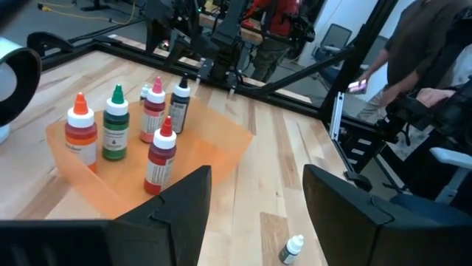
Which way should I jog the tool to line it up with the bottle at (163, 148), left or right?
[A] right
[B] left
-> [B] left
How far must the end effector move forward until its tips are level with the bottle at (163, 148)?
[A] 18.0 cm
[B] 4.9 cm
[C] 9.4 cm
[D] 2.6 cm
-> [A] 18.0 cm
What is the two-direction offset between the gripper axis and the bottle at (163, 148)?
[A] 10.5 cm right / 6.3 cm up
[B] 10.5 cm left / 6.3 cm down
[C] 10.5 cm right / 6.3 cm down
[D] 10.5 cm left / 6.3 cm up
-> [B] 10.5 cm left / 6.3 cm down
